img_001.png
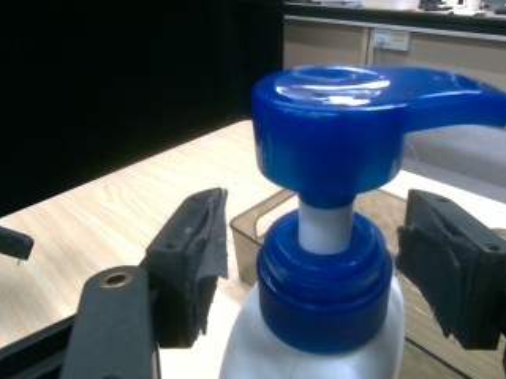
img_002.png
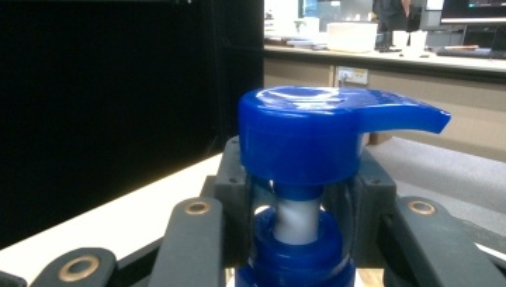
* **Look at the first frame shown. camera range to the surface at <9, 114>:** 3.7 feet
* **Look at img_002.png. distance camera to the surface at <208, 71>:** 5.2 feet
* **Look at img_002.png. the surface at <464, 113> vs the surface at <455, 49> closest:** the surface at <464, 113>
